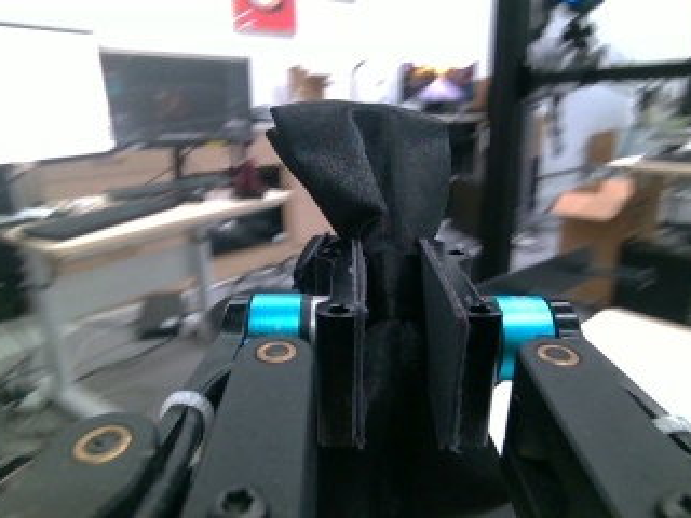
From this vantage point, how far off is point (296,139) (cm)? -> That's 10.7 cm.
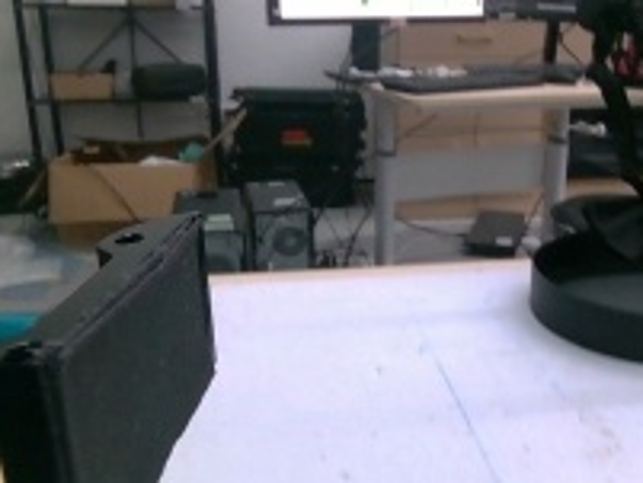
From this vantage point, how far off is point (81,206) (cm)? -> That's 249.3 cm.
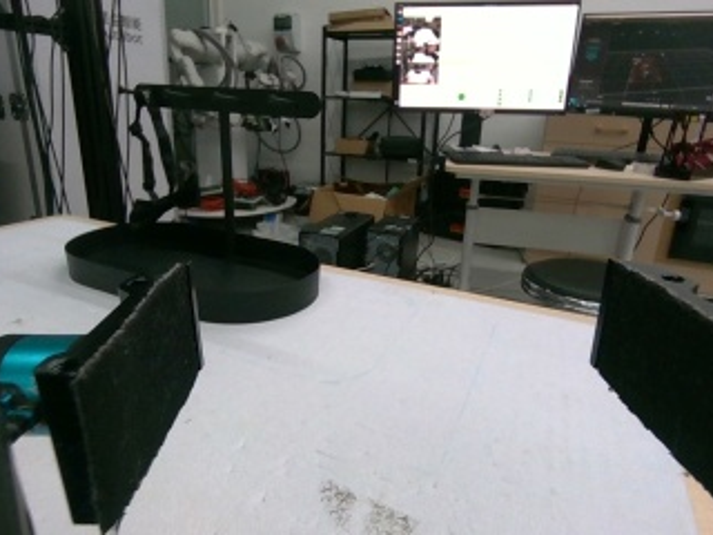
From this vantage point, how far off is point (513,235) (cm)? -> That's 191.0 cm.
